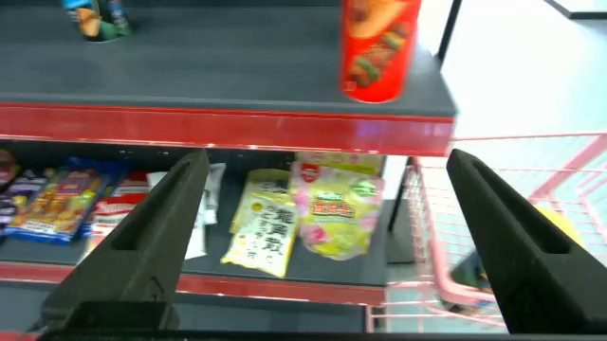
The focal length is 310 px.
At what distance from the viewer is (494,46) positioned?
2421mm

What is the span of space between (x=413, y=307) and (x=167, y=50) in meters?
1.061

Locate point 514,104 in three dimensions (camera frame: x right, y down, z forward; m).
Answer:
(1.375, -0.438, 2.011)

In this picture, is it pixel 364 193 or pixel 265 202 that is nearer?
pixel 364 193

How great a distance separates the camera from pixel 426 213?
48.9cm

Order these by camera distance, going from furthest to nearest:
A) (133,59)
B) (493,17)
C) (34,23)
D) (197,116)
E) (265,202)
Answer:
(493,17) > (265,202) > (34,23) > (133,59) > (197,116)

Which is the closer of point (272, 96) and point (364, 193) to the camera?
point (272, 96)

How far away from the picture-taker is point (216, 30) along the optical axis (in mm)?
461

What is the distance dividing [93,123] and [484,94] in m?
2.326

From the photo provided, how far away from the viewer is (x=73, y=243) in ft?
2.255

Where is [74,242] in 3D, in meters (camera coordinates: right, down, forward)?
(-0.512, 0.158, 0.690)

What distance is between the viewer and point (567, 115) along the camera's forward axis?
1.941 metres

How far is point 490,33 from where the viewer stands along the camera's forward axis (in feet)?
8.341

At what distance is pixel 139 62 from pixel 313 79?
0.226 meters

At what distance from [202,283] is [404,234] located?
2.928 ft

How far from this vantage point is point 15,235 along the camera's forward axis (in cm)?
69.4

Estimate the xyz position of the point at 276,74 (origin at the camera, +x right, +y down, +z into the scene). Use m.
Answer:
(-0.031, -0.112, 0.355)

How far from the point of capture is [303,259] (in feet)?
2.147

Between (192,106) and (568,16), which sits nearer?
(192,106)

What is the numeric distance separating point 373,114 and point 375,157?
32.2 centimetres

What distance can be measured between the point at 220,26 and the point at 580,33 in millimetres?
3340

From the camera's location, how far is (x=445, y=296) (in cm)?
39.8

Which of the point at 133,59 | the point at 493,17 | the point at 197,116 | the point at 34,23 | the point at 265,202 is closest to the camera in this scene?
the point at 197,116
